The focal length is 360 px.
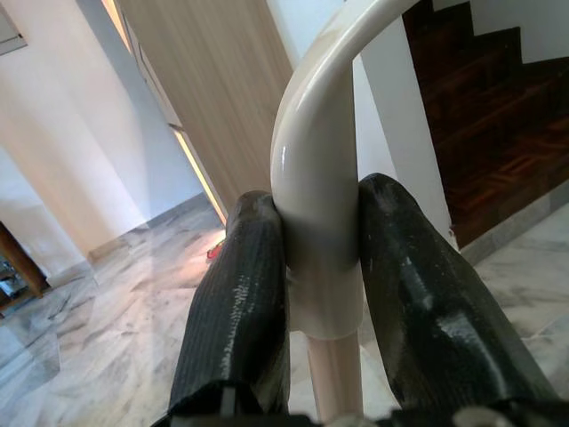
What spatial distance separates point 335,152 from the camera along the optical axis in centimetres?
7.5

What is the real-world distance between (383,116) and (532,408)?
91.7 cm

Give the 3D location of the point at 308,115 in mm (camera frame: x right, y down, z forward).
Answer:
(5, -18, 70)

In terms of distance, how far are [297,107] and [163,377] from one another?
1457mm

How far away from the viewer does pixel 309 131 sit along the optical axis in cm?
7.2

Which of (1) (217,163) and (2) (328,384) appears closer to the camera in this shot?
(2) (328,384)

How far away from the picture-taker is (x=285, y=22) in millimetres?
1112

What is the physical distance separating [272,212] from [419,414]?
0.06 metres

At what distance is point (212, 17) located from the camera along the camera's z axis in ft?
3.66

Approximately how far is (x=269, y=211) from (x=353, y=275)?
0.101 feet

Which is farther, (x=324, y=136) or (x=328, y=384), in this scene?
(x=328, y=384)

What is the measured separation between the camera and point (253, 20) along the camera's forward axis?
3.789ft

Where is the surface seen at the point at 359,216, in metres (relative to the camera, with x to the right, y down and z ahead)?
(0.018, 0.002, 0.087)

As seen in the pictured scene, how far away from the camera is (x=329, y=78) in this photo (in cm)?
6.7

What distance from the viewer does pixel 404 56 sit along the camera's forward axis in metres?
0.89

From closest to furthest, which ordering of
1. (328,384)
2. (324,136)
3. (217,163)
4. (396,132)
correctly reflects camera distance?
(324,136)
(328,384)
(396,132)
(217,163)

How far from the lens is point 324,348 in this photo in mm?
110

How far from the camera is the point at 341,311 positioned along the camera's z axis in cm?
10.0

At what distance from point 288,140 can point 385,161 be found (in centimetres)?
97.4

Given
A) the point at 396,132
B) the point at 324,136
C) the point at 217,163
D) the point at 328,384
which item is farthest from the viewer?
the point at 217,163

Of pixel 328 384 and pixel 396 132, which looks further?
pixel 396 132

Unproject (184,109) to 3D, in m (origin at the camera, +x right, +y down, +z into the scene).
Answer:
(-0.321, -0.317, 1.147)

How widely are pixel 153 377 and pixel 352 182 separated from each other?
148.0 centimetres
